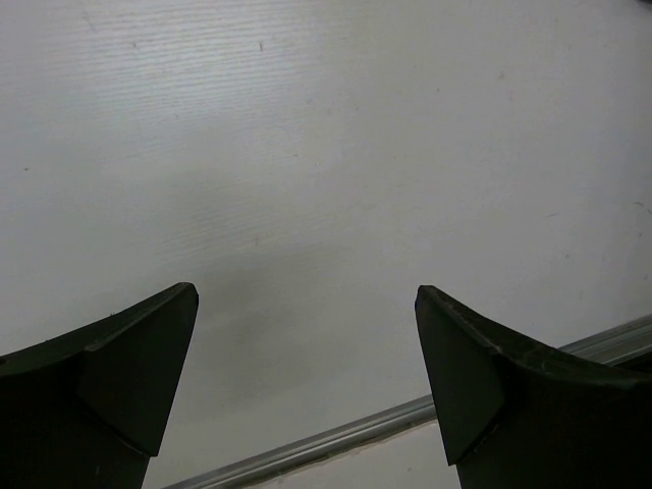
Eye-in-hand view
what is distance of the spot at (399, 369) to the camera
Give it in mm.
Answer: 397
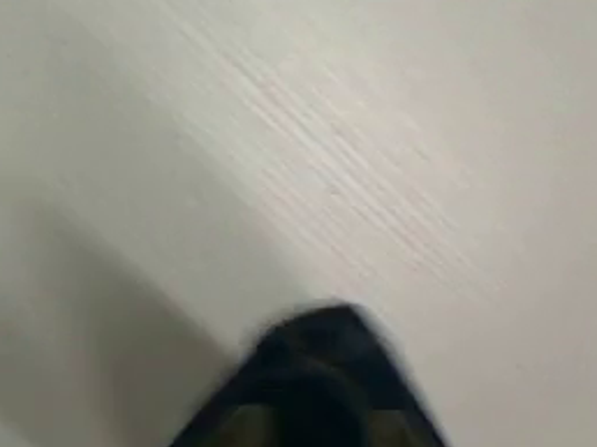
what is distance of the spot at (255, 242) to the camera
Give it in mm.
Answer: 383
